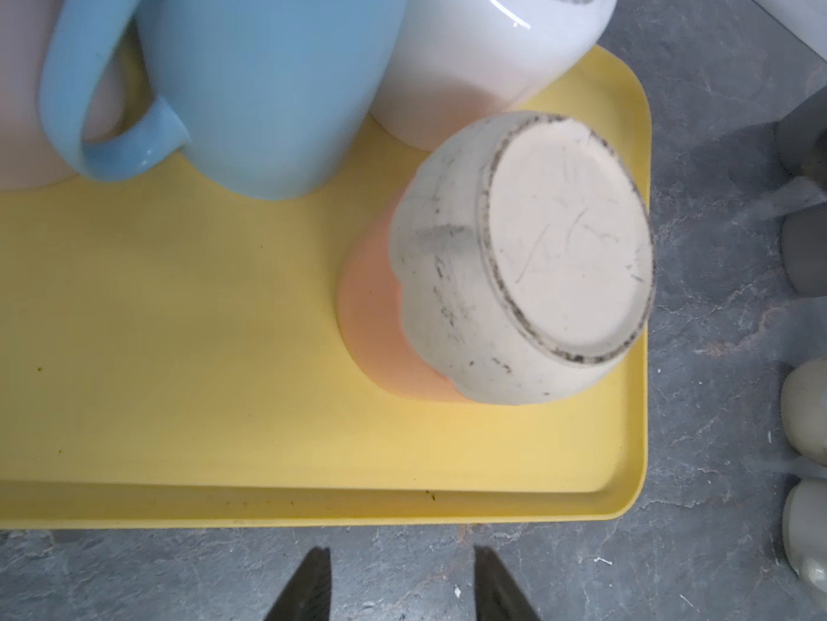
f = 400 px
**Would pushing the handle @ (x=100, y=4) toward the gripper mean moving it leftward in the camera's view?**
No.

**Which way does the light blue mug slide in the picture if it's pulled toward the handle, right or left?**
Left.

